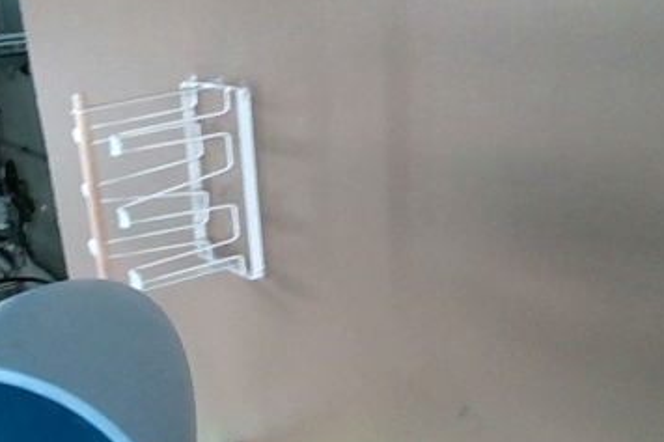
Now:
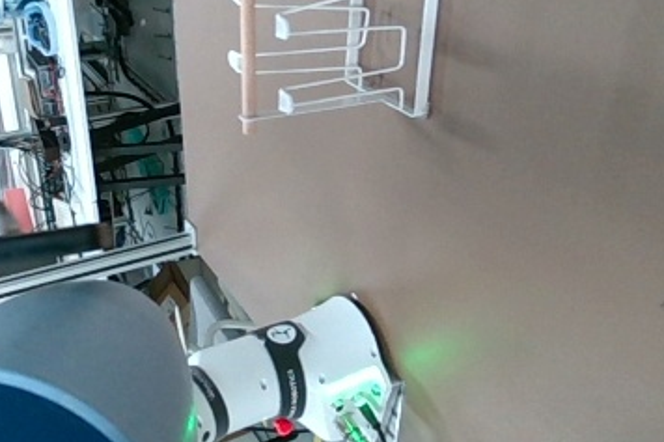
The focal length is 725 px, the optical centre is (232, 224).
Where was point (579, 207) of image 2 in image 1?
[385, 341]
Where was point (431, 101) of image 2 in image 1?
[266, 264]
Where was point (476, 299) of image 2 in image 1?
[330, 434]
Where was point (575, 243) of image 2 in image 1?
[388, 372]
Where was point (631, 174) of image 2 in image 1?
[412, 309]
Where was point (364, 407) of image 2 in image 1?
out of view
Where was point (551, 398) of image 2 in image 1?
out of view
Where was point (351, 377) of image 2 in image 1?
out of view
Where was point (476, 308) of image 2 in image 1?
out of view
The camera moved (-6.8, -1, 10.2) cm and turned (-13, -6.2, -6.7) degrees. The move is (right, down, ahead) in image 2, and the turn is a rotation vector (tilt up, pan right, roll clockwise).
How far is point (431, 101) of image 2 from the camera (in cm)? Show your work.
Same point in image 1: (266, 264)
Lens distortion: small
Without the rotation = (266, 264) rotated by (13, 6.2, 6.7) degrees = (351, 106)
Shift in x = 351 - 431 = -80 px
Pixels from centre = 351 - 232 = 119 px
Depth = (focal length * move right - pixels from centre * move ahead) / shift = (725 * (-6.8) - 119 * 10.2) / (-80) = (-4930 - 1213.8) / (-80) = -6143.8 / (-80) = 76.8 cm
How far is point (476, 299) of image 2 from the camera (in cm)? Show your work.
Same point in image 1: (330, 434)
Lens distortion: small
Without the rotation = (330, 434) rotated by (13, 6.2, 6.7) degrees = (390, 281)
Shift in x = 390 - 476 = -86 px
Pixels from centre = 390 - 232 = 158 px
Depth = (focal length * move right - pixels from centre * move ahead) / shift = (725 * (-6.8) - 158 * 10.2) / (-86) = (-4930 - 1611.6) / (-86) = -6541.6 / (-86) = 76.1 cm
